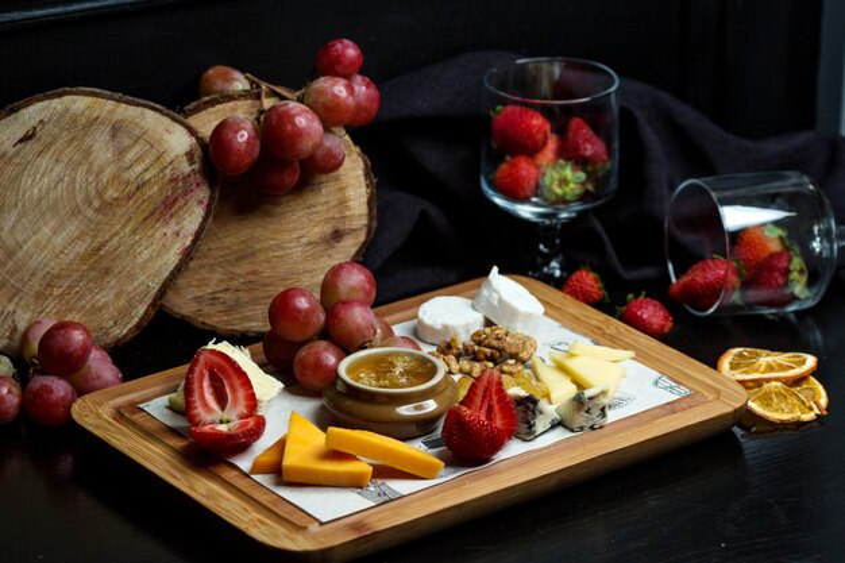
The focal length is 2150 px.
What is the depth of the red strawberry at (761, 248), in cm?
126.1
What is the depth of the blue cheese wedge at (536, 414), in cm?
108.4
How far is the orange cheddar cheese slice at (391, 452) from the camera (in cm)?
104.3
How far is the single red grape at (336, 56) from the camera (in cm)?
123.4
